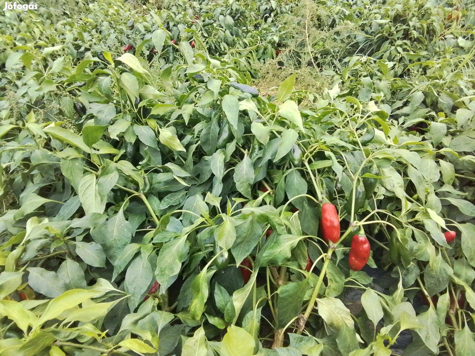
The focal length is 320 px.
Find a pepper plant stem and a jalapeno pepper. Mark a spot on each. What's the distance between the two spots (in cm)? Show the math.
Pepper plant stem: at (316, 290), depth ≈ 67.5 cm
Jalapeno pepper: at (370, 181), depth ≈ 74.0 cm
Offset in the image plane ≈ 27.0 cm
Depth offset = 74.0 - 67.5 = 6.5 cm
Straight-line distance = √(offset in the image plane² + depth offset²) = √(27.0² + 6.5²) = 27.8 cm
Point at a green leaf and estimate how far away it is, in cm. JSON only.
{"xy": [65, 303], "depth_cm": 53.2}
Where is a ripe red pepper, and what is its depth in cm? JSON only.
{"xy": [330, 223], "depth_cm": 71.0}
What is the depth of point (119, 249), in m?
0.748
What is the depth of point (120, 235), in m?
0.751
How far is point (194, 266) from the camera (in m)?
0.738
